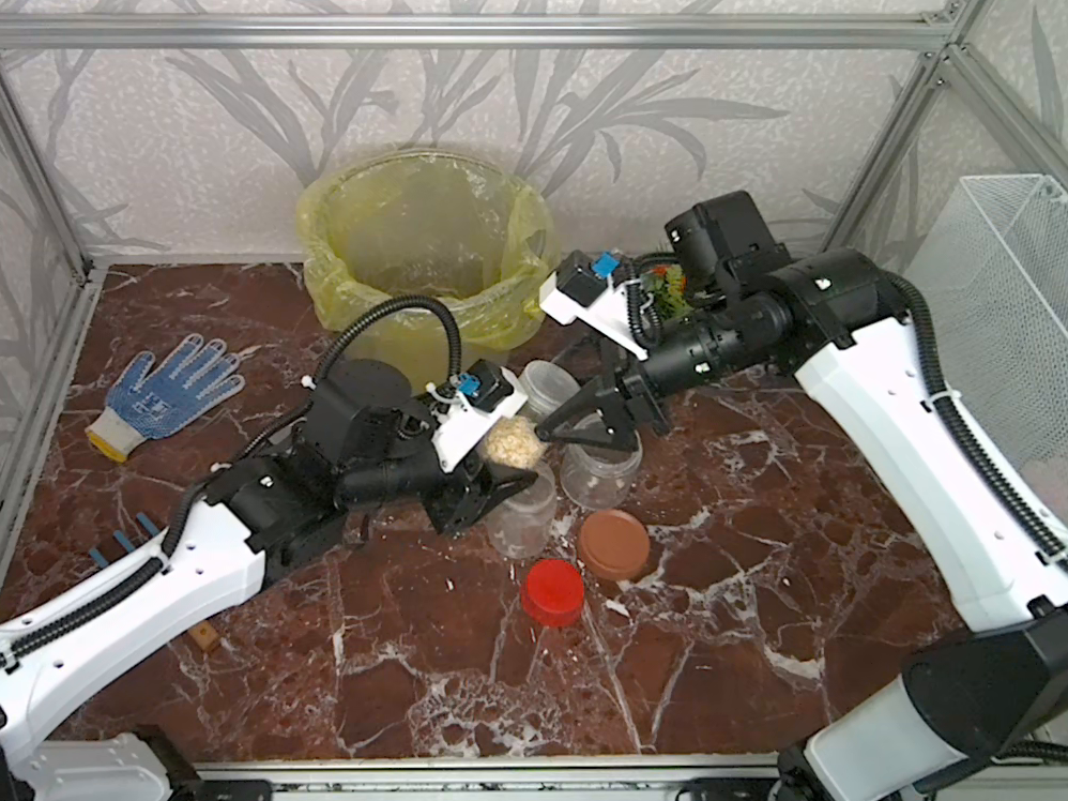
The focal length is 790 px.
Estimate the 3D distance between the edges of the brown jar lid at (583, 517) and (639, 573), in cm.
8.7
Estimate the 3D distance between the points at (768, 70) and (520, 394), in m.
0.674
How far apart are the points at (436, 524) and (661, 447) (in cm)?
47.1
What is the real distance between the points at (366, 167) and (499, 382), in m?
0.427
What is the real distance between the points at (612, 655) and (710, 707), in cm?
10.8
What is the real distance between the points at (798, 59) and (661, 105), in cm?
17.6
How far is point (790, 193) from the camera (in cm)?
118.4
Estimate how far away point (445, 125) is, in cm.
109.6
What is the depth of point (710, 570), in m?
0.920
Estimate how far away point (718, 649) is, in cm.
86.3
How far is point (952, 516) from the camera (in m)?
0.447
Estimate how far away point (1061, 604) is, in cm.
41.8
